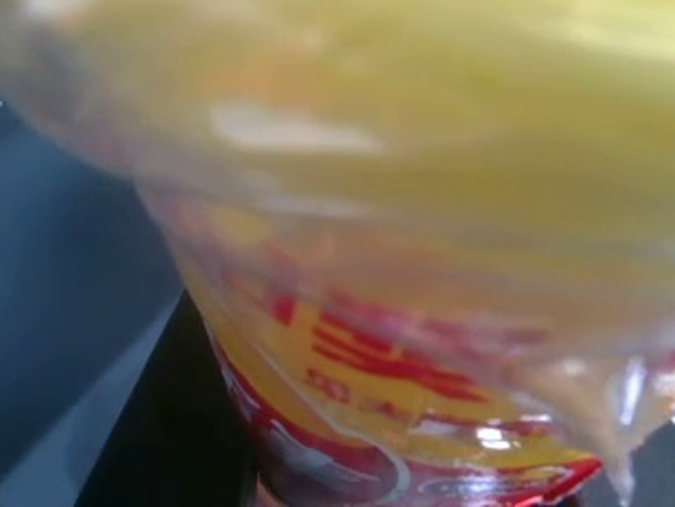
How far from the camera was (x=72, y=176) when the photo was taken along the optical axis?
0.346 meters

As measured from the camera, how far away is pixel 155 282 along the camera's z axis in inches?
12.38

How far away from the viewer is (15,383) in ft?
0.928

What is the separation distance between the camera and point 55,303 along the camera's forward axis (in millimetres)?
305

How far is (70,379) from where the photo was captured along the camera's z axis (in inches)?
11.24

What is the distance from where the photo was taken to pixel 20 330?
0.972 feet

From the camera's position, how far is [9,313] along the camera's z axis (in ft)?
0.986

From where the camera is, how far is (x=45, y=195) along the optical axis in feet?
1.109

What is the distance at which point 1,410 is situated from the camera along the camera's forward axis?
0.276m
